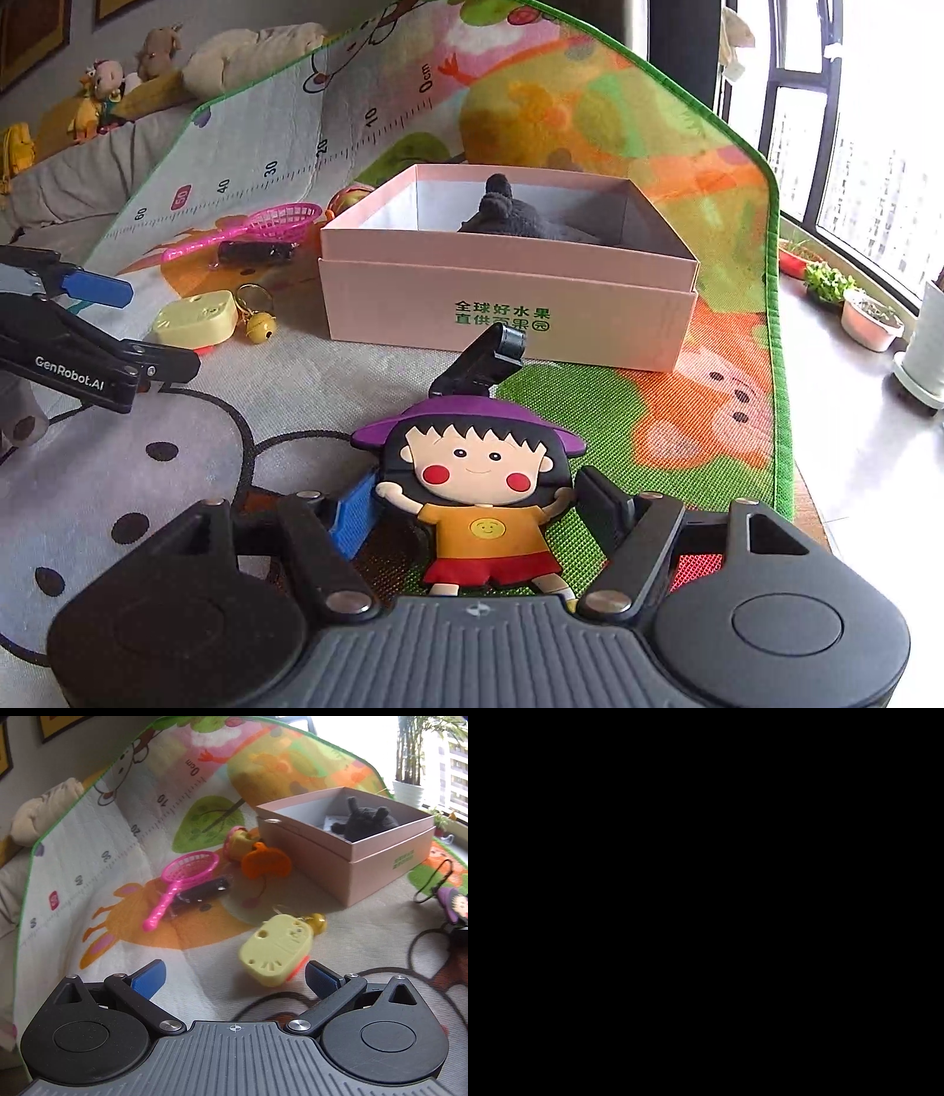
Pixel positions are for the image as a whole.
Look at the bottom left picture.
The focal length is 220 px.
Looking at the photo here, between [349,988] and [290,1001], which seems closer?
[349,988]

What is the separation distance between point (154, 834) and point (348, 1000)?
0.50 m

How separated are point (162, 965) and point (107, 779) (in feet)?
2.08

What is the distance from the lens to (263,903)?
0.24 meters

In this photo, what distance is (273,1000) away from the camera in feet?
0.49

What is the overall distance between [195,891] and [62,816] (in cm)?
62.4

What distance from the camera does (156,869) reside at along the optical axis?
0.39m

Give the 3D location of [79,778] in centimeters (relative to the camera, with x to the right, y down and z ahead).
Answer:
(-68.7, -57.1, 66.0)

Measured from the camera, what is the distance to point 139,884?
1.124 feet

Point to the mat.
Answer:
(122, 879)

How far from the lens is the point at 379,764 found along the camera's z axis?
1.70 meters

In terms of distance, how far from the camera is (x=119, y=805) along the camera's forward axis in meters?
0.48

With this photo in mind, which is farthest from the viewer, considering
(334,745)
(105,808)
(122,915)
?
(105,808)

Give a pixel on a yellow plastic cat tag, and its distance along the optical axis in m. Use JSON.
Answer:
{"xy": [278, 946], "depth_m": 0.156}

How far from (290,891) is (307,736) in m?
0.41

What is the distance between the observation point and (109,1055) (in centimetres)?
4.2

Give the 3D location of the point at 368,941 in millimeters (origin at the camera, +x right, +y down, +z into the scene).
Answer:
(116, 29, 164)

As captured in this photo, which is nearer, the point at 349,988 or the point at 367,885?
the point at 349,988

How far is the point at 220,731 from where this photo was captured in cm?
37.8
